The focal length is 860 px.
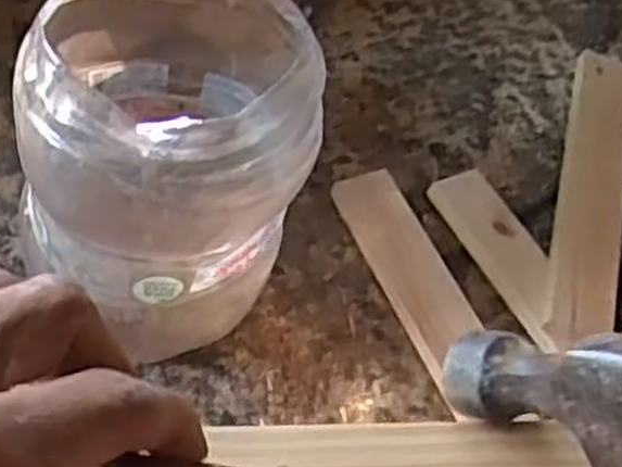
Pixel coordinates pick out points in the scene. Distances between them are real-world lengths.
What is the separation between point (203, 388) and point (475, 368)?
62.0cm

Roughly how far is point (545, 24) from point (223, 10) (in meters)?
0.62

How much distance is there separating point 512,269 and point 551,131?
10.32 inches

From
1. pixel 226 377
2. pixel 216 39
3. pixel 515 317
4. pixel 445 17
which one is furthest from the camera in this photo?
pixel 445 17

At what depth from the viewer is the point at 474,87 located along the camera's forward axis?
1.16 metres

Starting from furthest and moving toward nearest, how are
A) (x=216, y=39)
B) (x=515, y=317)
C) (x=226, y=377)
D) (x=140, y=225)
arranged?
1. (x=515, y=317)
2. (x=226, y=377)
3. (x=216, y=39)
4. (x=140, y=225)

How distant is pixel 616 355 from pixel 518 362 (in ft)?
0.09

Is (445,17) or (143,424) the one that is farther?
(445,17)

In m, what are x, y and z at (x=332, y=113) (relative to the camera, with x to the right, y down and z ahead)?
(0.021, -0.142, 1.081)

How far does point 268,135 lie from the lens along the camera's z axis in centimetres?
62.4

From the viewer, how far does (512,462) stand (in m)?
0.25

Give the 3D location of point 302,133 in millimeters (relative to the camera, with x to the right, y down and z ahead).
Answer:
(-9, -75, 677)

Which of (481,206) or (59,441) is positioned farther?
(481,206)

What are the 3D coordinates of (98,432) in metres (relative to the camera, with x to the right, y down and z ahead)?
(-0.045, 0.042, 0.176)

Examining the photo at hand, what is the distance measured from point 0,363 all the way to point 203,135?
44.1cm

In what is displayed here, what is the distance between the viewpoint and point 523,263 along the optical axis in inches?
38.10

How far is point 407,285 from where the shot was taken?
3.082 feet

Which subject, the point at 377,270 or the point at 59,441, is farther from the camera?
the point at 377,270

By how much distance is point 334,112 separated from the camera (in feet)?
3.56

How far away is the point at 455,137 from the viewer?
1.11 metres

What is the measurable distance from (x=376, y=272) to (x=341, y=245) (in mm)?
50

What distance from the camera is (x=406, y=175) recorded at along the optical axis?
104.3cm

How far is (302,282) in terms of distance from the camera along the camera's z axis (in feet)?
3.09
